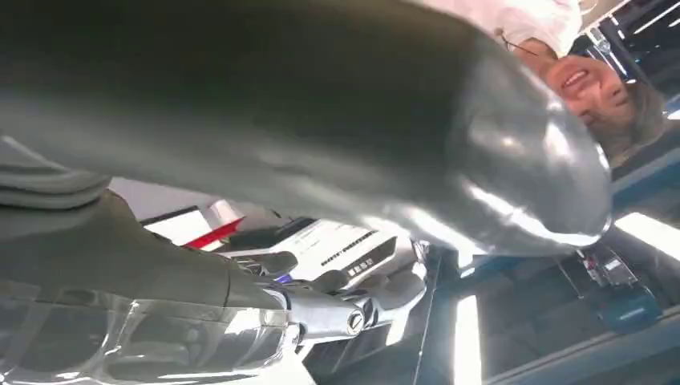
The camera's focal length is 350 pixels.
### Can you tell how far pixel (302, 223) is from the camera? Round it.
134 cm

